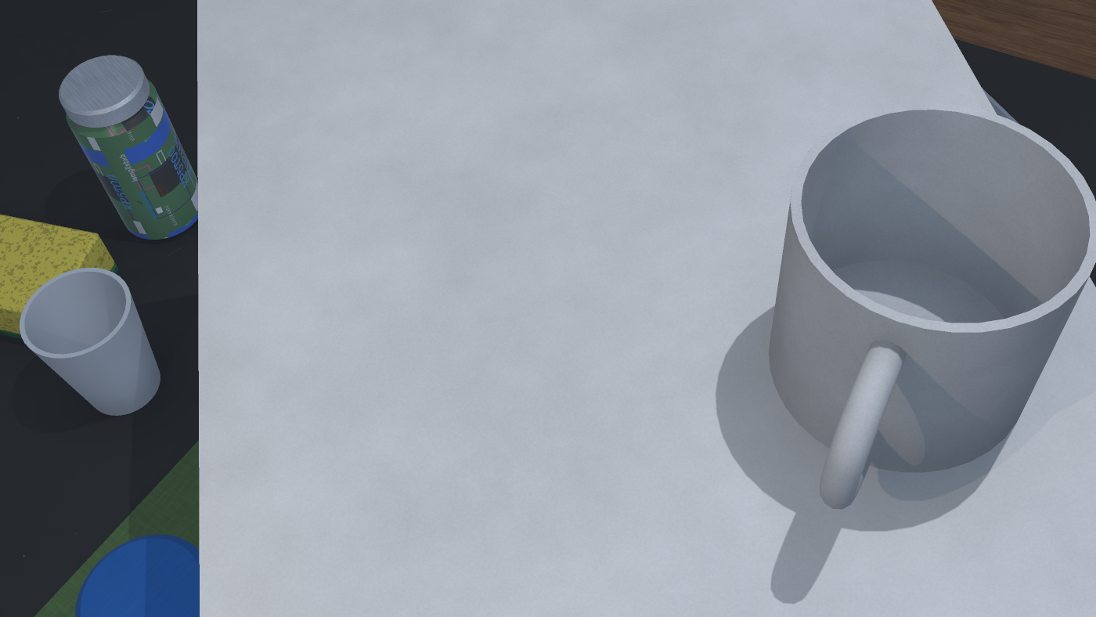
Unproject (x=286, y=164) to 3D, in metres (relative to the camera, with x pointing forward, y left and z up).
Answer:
(0.466, 0.103, 0.057)

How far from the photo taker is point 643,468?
37.7 cm

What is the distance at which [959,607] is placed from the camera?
0.34 m

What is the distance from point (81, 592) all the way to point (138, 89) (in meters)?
0.34

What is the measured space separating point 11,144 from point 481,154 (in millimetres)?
614

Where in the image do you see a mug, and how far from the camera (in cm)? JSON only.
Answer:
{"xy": [928, 254], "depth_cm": 40.5}

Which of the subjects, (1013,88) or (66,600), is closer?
(66,600)

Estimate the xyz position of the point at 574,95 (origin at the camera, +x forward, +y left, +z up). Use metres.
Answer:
(0.477, -0.011, 0.086)

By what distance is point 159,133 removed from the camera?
0.79m

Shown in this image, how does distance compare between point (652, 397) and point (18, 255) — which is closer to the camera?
point (652, 397)

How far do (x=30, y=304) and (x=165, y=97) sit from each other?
27.7 cm

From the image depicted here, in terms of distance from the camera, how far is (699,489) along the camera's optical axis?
14.60 inches

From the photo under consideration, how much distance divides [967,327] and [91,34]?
88.2 cm

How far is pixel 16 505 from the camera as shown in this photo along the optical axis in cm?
73.9

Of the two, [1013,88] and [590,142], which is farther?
[1013,88]

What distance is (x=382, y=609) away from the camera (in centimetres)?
35.5

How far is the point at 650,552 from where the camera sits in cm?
36.0

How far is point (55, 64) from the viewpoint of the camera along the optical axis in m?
0.98
